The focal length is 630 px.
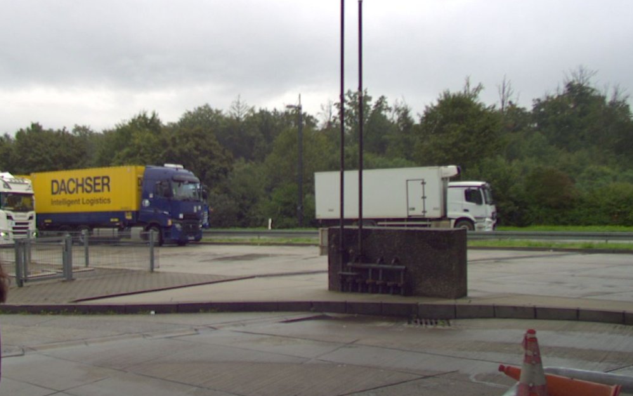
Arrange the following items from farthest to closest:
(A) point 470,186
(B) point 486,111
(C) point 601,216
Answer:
(B) point 486,111
(C) point 601,216
(A) point 470,186

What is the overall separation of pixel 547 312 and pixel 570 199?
37.3 metres

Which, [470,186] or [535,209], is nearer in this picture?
[470,186]

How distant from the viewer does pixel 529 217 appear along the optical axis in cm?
4400

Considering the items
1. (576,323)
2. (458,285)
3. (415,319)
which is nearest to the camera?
(576,323)

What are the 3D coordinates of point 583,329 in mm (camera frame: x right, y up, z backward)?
(3163, -1554, -8339)

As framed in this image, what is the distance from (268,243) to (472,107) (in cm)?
2056

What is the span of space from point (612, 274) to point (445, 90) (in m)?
32.7

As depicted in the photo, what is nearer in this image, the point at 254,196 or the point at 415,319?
the point at 415,319

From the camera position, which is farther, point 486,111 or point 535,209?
point 486,111

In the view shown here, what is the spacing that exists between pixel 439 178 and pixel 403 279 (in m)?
27.1

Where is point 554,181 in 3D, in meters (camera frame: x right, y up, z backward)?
(14.81, 0.99, -43.55)

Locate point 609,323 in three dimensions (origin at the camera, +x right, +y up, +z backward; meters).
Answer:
(3.64, -1.56, -8.79)

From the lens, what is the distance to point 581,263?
19.6m

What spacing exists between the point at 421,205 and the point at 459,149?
9378mm

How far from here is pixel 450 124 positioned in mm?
46717

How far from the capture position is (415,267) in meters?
10.3

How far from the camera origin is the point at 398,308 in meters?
9.56

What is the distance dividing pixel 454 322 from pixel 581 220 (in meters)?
37.0

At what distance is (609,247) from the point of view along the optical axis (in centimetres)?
2456

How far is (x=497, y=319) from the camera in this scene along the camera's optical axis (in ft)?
30.2

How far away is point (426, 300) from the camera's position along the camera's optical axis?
9.93 m

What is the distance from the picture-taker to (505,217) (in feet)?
145
